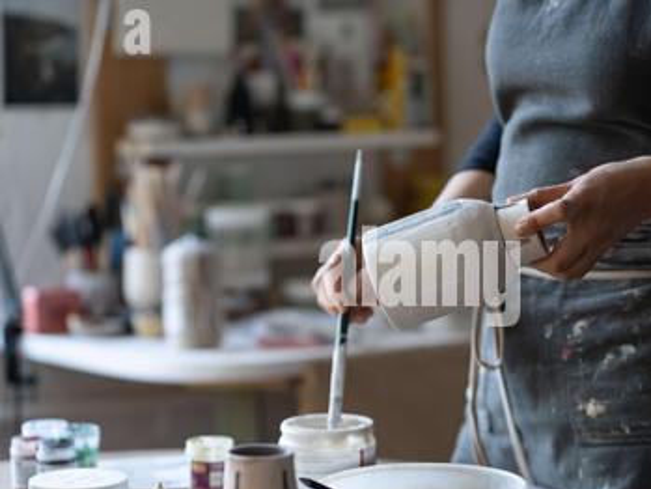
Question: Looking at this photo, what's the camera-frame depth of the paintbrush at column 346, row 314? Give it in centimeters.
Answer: 214.7 centimeters or so.

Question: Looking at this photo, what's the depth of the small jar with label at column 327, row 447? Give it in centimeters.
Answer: 209.5 centimeters or so.

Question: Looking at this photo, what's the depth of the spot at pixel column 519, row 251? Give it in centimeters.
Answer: 192.6 centimeters or so.

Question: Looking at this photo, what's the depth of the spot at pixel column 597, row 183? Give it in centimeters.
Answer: 193.7 centimeters or so.

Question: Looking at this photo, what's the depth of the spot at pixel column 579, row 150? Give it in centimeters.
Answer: 216.4 centimeters or so.

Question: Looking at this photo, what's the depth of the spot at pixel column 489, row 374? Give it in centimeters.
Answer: 227.5 centimeters or so.

